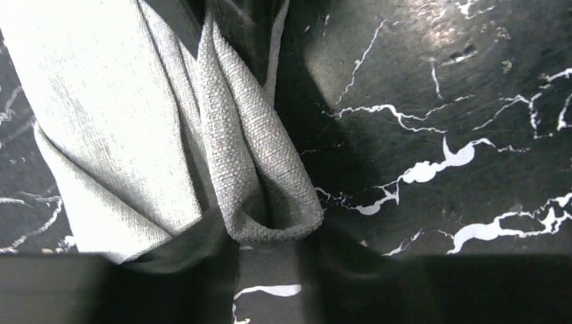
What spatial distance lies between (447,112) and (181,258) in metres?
0.111

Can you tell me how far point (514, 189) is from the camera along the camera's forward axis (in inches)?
5.22

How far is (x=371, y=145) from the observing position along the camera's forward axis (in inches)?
5.52

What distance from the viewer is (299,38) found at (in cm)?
13.6

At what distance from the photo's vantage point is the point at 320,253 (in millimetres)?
80

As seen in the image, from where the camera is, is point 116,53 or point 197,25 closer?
point 197,25

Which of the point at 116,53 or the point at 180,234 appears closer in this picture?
the point at 180,234

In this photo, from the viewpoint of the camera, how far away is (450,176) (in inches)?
5.38

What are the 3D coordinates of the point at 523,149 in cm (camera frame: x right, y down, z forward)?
(9.0, -0.5, 12.9)

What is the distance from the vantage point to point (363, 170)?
144 millimetres

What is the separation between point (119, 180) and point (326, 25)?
12.2cm

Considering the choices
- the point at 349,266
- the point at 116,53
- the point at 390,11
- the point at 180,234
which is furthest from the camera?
the point at 116,53

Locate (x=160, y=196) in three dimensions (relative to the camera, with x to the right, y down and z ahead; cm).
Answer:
(-6.2, 1.7, 16.0)

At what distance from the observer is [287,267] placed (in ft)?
0.533

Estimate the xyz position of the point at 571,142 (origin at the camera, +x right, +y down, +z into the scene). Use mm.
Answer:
(105, -7, 125)

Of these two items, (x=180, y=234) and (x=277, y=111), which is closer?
(x=180, y=234)

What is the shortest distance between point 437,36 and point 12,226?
253 millimetres

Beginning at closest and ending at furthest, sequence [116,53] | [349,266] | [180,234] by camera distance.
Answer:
[349,266]
[180,234]
[116,53]

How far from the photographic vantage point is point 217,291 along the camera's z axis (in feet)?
0.261

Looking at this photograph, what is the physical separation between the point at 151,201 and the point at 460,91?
0.145 metres

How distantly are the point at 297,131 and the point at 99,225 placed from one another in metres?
0.107

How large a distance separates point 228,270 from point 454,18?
4.67 inches

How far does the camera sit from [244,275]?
6.65 inches
